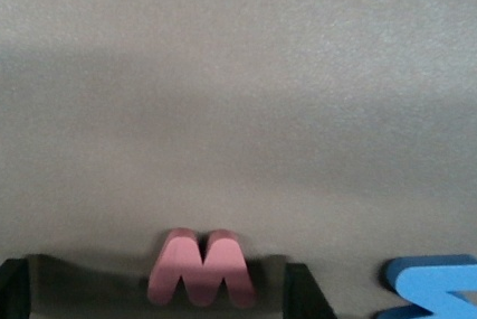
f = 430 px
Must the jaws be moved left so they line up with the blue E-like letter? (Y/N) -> N.
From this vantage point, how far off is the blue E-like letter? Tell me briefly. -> That's 14.1 cm.
